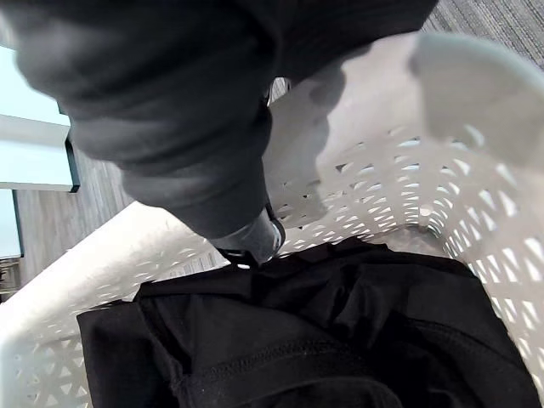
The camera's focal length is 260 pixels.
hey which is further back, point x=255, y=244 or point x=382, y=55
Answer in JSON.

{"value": "point x=255, y=244"}

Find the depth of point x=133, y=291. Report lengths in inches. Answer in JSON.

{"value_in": 6.2}

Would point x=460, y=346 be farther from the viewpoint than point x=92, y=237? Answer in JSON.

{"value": true}

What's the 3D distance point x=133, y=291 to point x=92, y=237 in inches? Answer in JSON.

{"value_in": 2.4}

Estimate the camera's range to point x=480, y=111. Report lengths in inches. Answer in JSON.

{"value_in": 2.7}

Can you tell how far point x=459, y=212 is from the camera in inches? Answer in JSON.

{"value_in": 4.7}

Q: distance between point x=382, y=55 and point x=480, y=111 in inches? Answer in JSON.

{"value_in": 1.3}

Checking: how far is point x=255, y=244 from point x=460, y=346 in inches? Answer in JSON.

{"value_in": 4.9}

